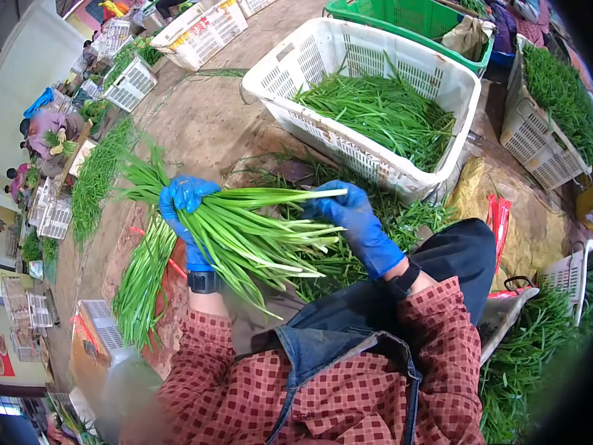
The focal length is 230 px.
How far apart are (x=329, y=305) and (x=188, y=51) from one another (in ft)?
5.43

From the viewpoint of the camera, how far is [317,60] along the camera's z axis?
2.618ft

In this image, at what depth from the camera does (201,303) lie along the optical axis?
12.32 inches

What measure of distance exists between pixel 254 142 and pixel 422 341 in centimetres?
93.2

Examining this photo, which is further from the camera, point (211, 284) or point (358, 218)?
point (211, 284)

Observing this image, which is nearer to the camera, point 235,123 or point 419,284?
point 419,284

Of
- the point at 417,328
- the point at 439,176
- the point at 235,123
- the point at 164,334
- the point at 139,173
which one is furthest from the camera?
the point at 235,123

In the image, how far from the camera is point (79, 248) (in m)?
1.21

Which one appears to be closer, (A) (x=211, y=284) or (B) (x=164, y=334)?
(A) (x=211, y=284)

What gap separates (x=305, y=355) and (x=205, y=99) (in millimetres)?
1364

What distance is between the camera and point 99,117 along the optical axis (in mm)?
1626

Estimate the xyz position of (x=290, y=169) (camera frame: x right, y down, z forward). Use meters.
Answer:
(-0.020, -0.207, 0.867)

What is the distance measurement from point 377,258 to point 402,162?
0.26 m

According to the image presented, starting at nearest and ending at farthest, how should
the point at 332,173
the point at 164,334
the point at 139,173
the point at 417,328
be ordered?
the point at 417,328
the point at 139,173
the point at 164,334
the point at 332,173

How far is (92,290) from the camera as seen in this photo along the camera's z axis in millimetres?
1088

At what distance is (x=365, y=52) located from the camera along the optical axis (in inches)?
26.63

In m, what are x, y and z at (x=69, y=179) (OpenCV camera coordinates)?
(-2.402, -0.429, 1.468)

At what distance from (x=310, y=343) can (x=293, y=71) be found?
882 millimetres

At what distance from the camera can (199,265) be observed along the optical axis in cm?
31.5

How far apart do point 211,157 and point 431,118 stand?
980 millimetres

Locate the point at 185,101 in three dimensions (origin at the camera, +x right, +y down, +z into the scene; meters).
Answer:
(-0.695, -0.777, 1.183)

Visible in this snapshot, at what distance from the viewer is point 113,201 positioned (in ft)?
3.96

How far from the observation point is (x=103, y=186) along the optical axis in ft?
4.00
